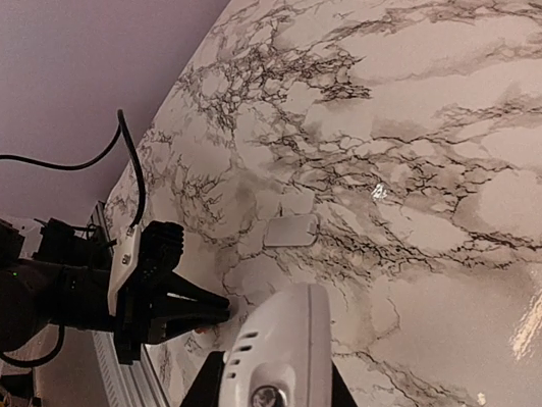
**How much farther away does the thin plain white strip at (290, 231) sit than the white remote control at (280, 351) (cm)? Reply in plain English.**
That's about 25.9cm.

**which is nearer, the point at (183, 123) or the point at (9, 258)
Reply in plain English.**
Should be the point at (9, 258).

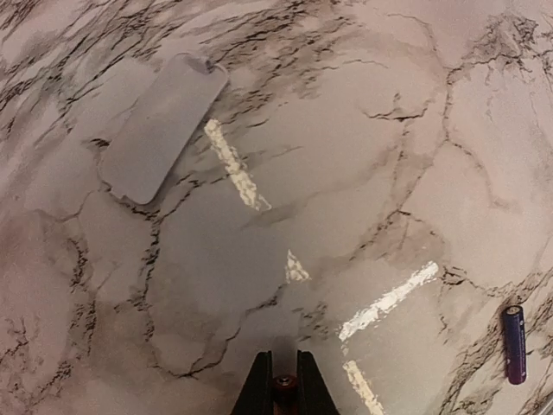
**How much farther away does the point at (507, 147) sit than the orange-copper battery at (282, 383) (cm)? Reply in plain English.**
That's about 2.4cm.

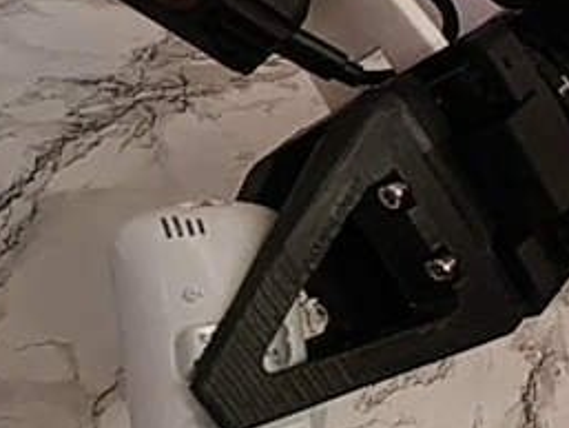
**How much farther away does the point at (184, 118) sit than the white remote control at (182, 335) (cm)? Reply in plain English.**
That's about 28.2cm.

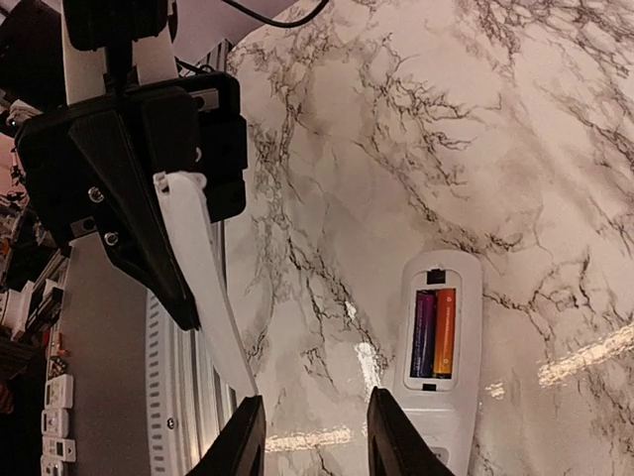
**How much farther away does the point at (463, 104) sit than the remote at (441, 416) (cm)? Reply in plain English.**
That's about 8.3cm.

